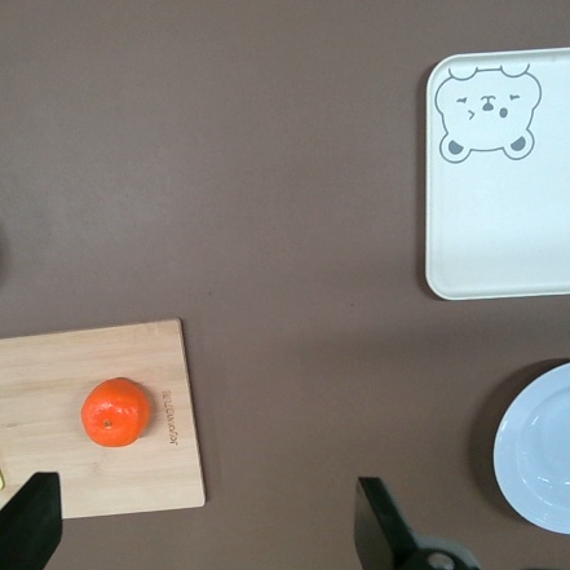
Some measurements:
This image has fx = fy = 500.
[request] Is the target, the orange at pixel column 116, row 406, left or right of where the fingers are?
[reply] Hmm, left.
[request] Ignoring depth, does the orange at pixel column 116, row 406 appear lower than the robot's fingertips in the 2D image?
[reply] No.
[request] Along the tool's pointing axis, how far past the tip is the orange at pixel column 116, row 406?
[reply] 379mm forward.
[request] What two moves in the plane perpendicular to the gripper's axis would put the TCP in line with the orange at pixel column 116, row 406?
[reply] Go 126mm left and 71mm down.
